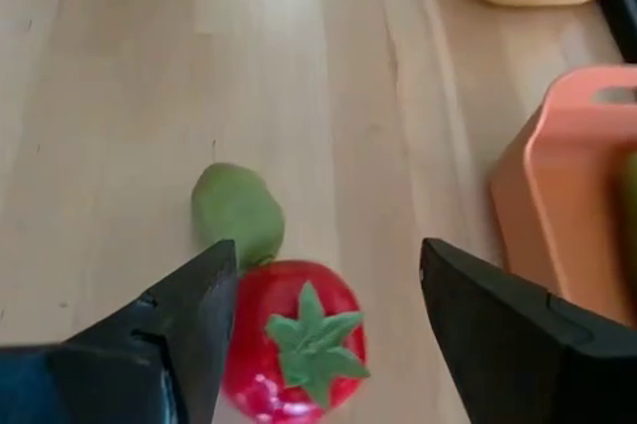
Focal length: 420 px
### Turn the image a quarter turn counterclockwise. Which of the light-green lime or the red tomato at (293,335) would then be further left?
the light-green lime

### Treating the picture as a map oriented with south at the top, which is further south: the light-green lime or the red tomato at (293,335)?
the light-green lime

